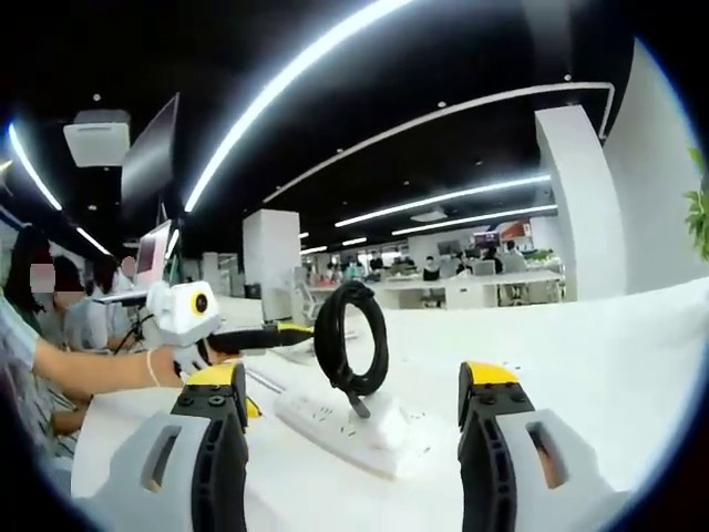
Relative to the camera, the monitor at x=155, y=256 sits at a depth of 2.1 feet.
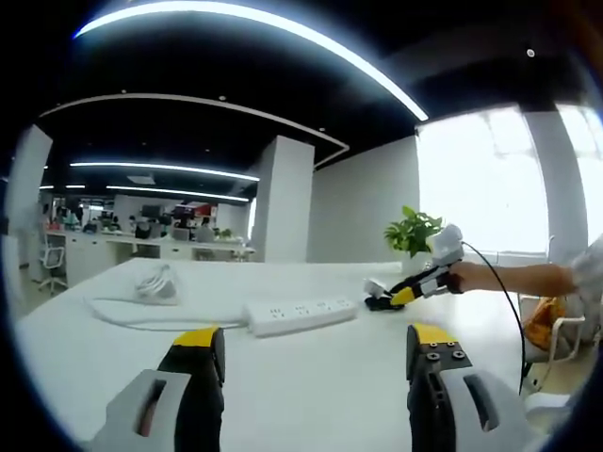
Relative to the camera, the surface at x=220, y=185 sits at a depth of 16.3 feet.
